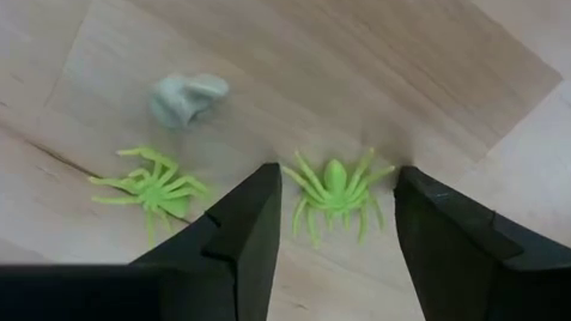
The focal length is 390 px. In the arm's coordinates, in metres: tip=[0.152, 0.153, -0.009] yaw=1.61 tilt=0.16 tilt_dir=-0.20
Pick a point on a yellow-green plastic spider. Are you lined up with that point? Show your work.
Yellow-green plastic spider: at (335, 189)
Spot straight below the gripper: (346, 186)
Error right in the image ≈ -0.003 m
Error up in the image ≈ 0.000 m
Image right, in the arm's axes = (cos(yaw), sin(yaw)) = (cos(1.61), sin(1.61)) = (-0.039, 0.999)
Image up, in the arm's axes = (-sin(yaw), cos(yaw)) = (-0.999, -0.039)
Move = error right · image right + error up · image up = -0.003 · (-0.039, 0.999) + 0.000 · (-0.999, -0.039) = (0.000, -0.003) m
New position = tip + move = (0.152, 0.153) + (0.000, -0.003) = (0.152, 0.150) m
Length of the move = √(0.000² + (-0.003)²) = 0.003 m
Lined up (within 0.02 m)? 0.003 < 0.02, so yes
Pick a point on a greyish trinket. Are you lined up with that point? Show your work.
Greyish trinket: at (189, 100)
Spot straight below the gripper: (346, 186)
Error right in the image ≈ -0.041 m
Error up in the image ≈ 0.027 m
Image right, in the arm's axes = (cos(yaw), sin(yaw)) = (cos(1.61), sin(1.61)) = (-0.039, 0.999)
Image up, in the arm's axes = (-sin(yaw), cos(yaw)) = (-0.999, -0.039)
Move = error right · image right + error up · image up = -0.041 · (-0.039, 0.999) + 0.027 · (-0.999, -0.039) = (-0.025, -0.042) m
New position = tip + move = (0.152, 0.153) + (-0.025, -0.042) = (0.127, 0.111) m
Length of the move = √((-0.025)² + (-0.042)²) = 0.049 m
Lined up (within 0.02 m)? 0.049 ≥ 0.02, so no
